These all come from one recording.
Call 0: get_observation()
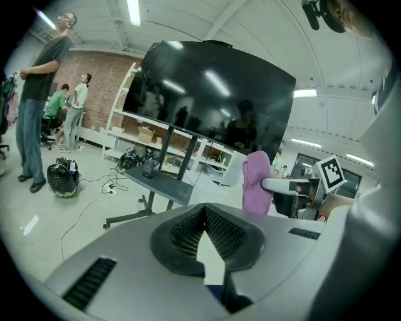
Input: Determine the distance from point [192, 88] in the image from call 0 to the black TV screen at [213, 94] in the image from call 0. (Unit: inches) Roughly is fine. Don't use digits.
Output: five inches
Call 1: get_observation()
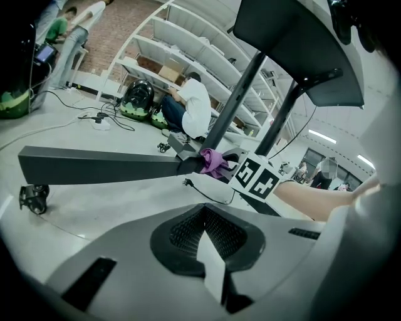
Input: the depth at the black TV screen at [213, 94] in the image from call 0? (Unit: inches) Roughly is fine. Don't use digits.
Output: twenty-one inches
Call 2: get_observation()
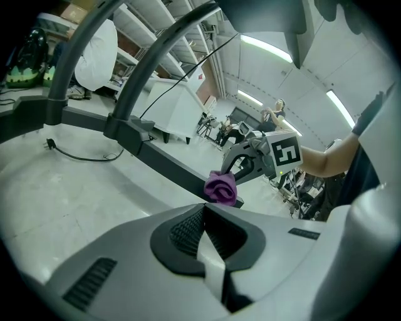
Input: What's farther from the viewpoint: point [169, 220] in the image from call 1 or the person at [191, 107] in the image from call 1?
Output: the person at [191, 107] in the image from call 1
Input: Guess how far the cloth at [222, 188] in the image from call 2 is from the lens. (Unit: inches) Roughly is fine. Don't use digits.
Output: eight inches
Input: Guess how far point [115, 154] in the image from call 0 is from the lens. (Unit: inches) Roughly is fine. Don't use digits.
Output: sixty-one inches
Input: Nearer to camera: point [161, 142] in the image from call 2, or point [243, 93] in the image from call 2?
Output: point [161, 142] in the image from call 2
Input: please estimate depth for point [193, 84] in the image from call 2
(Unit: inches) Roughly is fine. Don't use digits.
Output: eighty-one inches
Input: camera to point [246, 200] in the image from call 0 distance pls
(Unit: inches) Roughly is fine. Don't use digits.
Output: eight inches
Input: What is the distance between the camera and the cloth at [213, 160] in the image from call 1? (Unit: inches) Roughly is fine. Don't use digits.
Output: eleven inches
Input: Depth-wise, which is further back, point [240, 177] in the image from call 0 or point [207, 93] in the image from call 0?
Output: point [240, 177] in the image from call 0
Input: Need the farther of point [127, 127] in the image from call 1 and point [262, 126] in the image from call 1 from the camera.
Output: point [262, 126] in the image from call 1
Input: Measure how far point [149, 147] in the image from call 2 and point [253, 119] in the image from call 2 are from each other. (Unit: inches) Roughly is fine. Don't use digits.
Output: two hundred thirty-two inches
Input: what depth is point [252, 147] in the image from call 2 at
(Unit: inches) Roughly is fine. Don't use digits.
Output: eight inches
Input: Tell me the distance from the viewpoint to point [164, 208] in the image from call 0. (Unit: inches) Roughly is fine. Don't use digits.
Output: forty-six inches
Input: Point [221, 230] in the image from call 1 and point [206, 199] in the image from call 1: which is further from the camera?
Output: point [206, 199] in the image from call 1
